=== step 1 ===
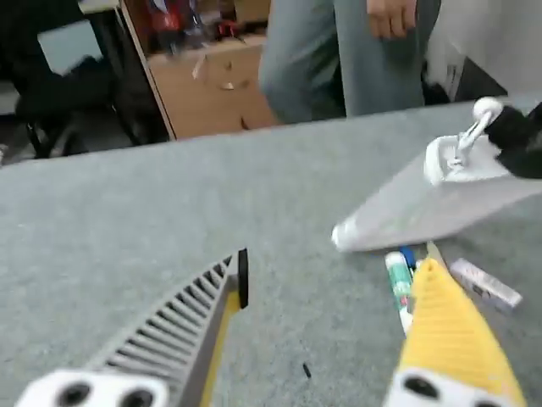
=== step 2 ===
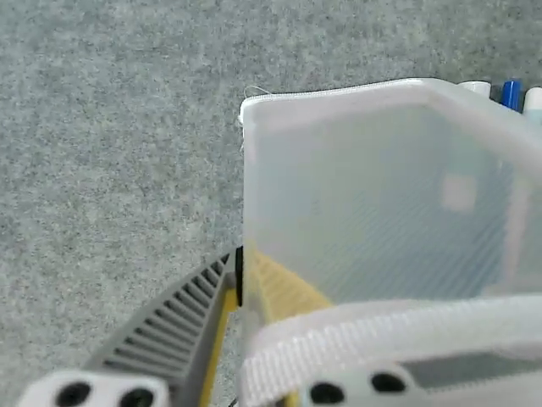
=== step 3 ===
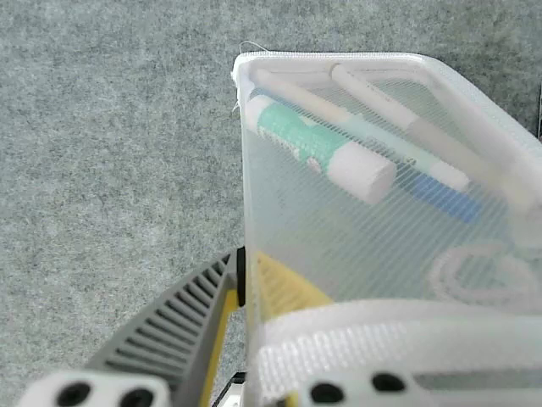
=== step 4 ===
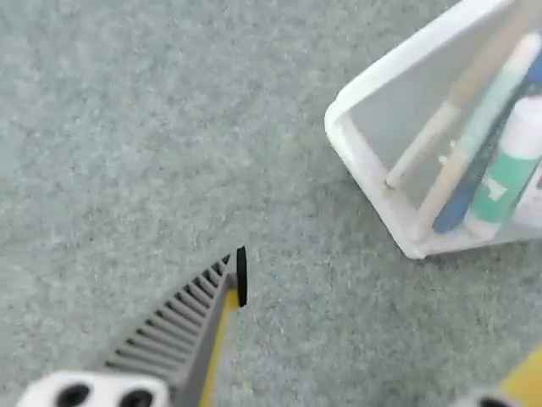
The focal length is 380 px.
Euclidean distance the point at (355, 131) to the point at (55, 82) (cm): 22.3
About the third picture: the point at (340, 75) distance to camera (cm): 22.3
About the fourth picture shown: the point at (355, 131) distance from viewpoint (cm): 22.2
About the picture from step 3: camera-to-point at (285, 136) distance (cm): 18.7
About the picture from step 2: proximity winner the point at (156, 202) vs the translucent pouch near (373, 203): translucent pouch near (373, 203)
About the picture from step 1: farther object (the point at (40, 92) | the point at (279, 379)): point at (40, 92)
